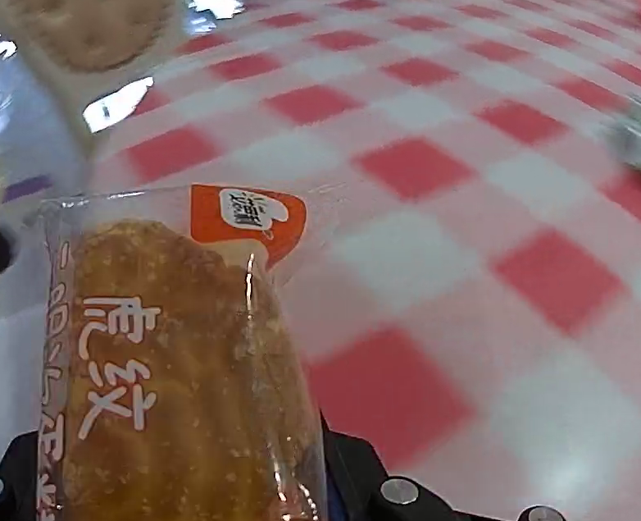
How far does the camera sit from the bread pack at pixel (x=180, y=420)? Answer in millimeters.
84 millimeters
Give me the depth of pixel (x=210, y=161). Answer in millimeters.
313 millimeters
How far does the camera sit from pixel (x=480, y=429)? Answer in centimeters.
17.2 centimeters
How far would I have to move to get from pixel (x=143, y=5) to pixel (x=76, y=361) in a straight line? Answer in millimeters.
1166 millimeters
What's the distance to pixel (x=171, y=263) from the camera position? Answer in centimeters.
10.3 centimeters
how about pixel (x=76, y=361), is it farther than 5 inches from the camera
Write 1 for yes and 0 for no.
0
